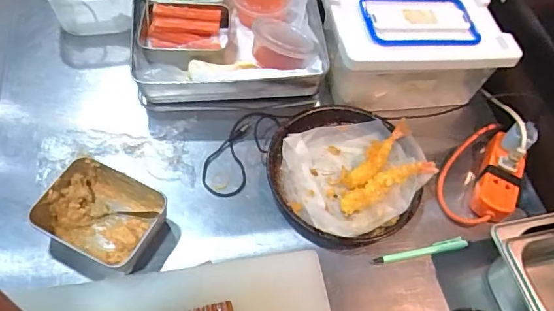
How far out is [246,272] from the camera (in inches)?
20.01

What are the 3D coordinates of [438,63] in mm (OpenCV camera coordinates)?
(213, -122, 573)

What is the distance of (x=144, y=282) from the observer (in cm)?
49.9

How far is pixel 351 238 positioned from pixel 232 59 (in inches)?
12.19

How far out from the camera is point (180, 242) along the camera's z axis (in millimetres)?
555

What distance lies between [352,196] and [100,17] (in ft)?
1.564

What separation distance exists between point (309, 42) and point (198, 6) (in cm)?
18.2

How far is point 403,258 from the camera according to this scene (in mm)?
556

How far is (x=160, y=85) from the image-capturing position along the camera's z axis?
1.975 feet

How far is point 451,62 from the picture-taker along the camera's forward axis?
0.575 meters

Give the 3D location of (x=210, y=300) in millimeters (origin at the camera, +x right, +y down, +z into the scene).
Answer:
(-76, 166, 496)

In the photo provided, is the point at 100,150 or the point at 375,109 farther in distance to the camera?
the point at 375,109

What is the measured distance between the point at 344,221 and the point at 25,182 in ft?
1.379

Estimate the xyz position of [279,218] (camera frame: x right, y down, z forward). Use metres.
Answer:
(0.003, 0.083, 0.568)

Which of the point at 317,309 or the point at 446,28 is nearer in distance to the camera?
the point at 317,309

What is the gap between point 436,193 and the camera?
60.6 centimetres

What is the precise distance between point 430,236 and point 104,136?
0.460 meters

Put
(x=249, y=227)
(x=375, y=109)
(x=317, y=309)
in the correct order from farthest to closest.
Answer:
(x=375, y=109) → (x=249, y=227) → (x=317, y=309)

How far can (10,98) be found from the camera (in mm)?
639

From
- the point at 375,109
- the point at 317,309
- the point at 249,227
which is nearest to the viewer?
the point at 317,309

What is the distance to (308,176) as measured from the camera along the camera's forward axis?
60.0 cm

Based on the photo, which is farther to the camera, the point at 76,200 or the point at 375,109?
the point at 375,109

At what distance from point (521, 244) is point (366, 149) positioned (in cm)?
22.9
